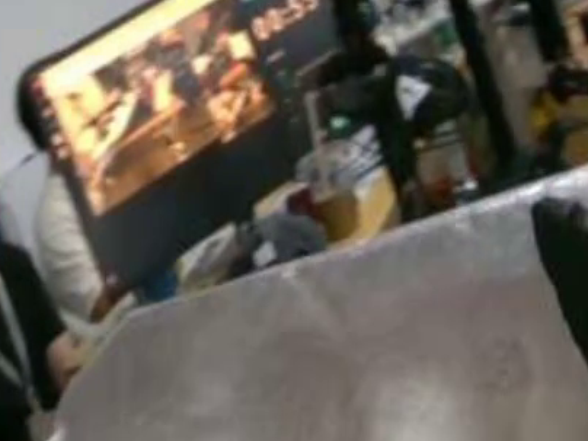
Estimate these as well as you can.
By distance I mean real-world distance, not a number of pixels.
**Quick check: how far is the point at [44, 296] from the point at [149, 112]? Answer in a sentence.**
The straight-line distance between the point at [44, 296] and the point at [149, 112] is 0.73 meters.

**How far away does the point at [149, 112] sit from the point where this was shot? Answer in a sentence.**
From the viewpoint of this photo, the point at [149, 112] is 1.39 meters away.

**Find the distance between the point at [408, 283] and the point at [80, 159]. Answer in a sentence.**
Taking depth into account, the point at [408, 283] and the point at [80, 159] are 1.13 meters apart.

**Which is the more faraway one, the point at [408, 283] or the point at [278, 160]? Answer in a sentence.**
Of the point at [408, 283] and the point at [278, 160], the one sitting further away is the point at [278, 160].

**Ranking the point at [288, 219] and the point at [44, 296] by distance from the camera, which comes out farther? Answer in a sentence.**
Measured from the camera, the farther of the point at [288, 219] and the point at [44, 296] is the point at [44, 296].

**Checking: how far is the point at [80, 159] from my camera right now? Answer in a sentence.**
The depth of the point at [80, 159] is 1.32 meters.

